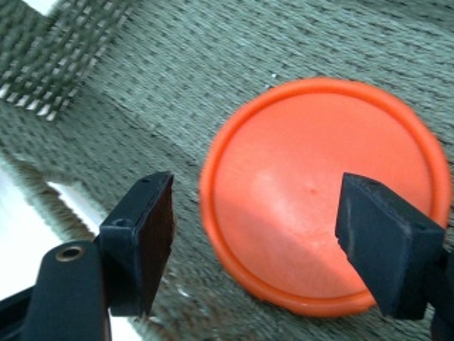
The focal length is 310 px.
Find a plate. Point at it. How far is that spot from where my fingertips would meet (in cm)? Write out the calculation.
Where the fingertips would meet: at (249, 188), depth ~ 11.2 cm
Plate: at (308, 176), depth ~ 19.9 cm
Forward = object depth - fingertip depth = 19.9 - 11.2 = 8.7 cm
Right of the fingertips ~ 4.5 cm
Down from the fingertips ~ -0.2 cm
Total distance = sqrt(forward**2 + right**2 + down**2) = sqrt(8.7**2 + 4.5**2 + (-0.2)**2) = 9.8 cm
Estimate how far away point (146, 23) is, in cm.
31.5
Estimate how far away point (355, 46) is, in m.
0.226
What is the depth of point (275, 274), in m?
0.191
